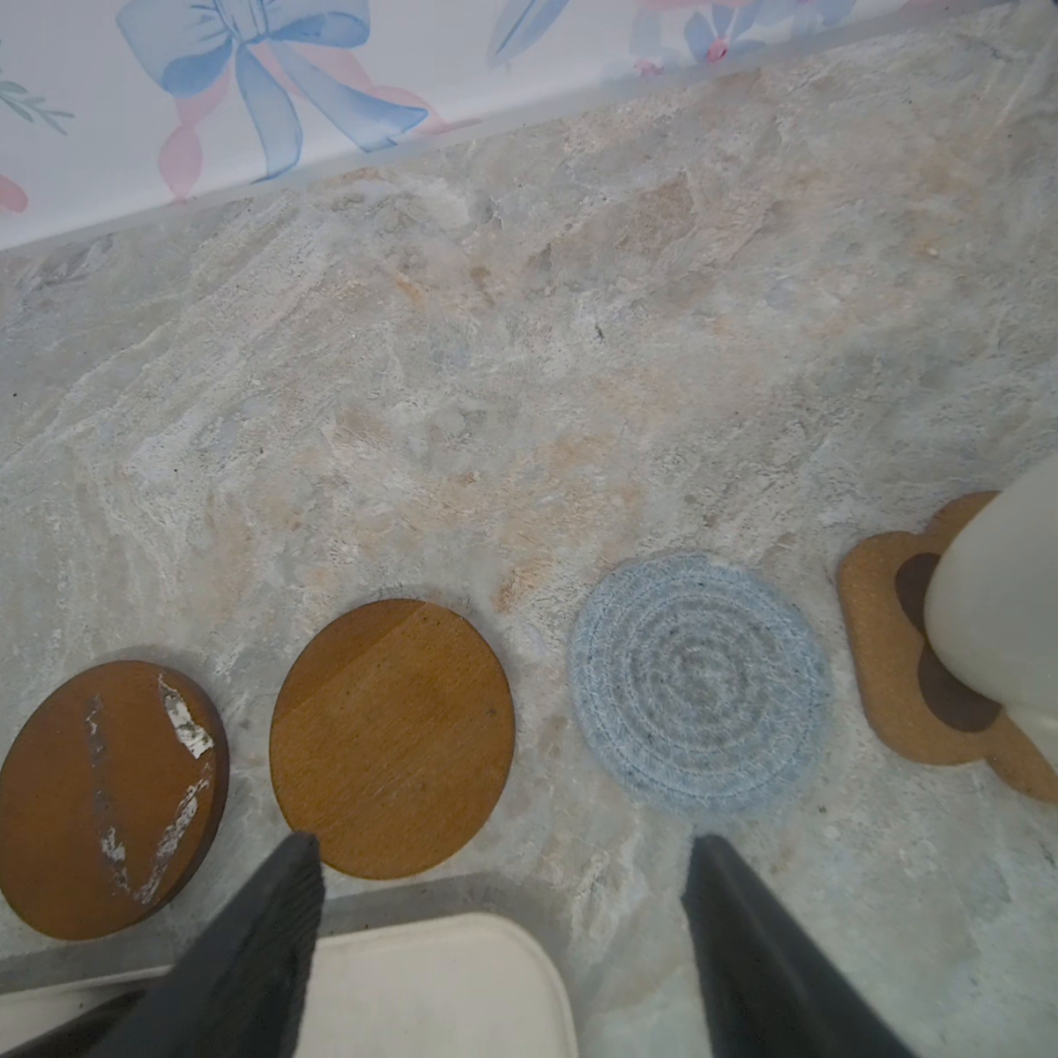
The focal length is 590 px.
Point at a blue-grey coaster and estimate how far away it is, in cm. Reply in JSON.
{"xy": [700, 681], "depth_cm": 25.1}
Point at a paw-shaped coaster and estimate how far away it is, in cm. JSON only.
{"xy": [892, 642], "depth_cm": 24.6}
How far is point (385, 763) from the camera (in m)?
0.253
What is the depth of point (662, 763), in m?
0.243
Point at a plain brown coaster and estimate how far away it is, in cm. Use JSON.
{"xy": [391, 737], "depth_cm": 25.6}
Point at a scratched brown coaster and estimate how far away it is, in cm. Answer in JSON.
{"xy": [105, 796], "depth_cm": 26.5}
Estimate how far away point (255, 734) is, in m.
0.277
